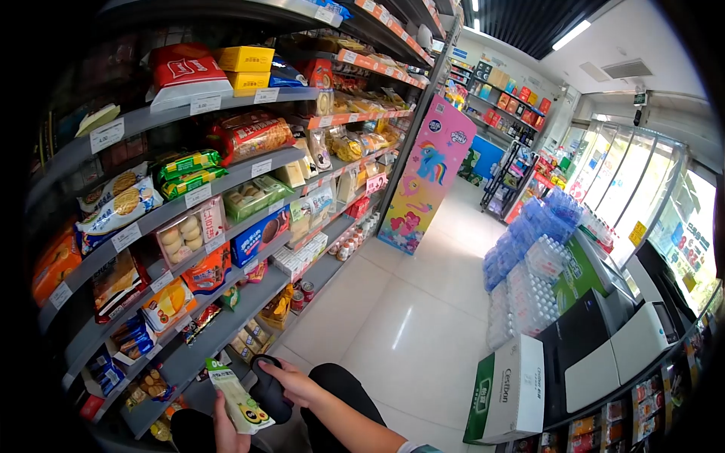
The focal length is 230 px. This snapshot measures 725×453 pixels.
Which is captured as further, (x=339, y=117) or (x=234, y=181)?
(x=339, y=117)

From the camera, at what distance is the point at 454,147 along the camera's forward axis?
4.240 ft

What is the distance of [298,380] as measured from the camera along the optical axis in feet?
1.097

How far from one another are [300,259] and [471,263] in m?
1.638

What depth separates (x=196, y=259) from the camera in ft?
1.141

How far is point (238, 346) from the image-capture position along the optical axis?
2.096 ft

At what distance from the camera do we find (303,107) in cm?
49.6

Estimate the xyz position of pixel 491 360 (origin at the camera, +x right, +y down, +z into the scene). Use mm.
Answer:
(640, 766, 1054)

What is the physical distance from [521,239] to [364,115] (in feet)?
4.885

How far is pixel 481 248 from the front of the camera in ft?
7.652

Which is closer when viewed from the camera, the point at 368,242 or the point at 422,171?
the point at 422,171

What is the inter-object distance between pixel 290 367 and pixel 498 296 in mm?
1616

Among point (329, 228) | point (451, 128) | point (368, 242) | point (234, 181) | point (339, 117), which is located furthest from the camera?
point (368, 242)

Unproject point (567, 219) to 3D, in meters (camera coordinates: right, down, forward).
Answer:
(1.348, -0.058, 1.253)

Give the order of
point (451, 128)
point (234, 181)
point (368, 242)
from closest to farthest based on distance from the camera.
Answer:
point (234, 181), point (451, 128), point (368, 242)

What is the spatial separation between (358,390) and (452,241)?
2078 millimetres

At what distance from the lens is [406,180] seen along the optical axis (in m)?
1.472

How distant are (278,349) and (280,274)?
39.1 cm

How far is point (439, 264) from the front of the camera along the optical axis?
73.60 inches

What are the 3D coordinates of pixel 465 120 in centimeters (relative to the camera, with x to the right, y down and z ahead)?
(50.2, -62.8, 119.4)

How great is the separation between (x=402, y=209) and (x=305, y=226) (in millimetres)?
946

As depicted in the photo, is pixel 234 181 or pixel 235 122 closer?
pixel 234 181

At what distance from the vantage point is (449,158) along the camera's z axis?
1.325 meters
